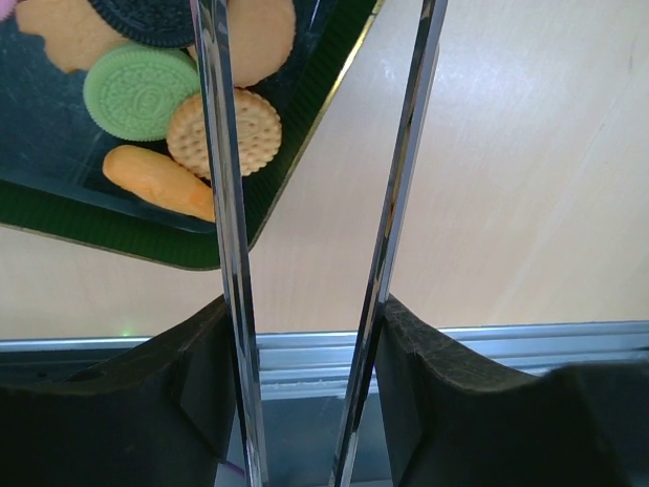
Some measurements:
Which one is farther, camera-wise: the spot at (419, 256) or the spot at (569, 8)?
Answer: The spot at (419, 256)
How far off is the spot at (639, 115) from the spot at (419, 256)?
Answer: Around 14 centimeters
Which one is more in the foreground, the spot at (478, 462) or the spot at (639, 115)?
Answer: The spot at (478, 462)
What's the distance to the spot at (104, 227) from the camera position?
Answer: Around 20 centimeters
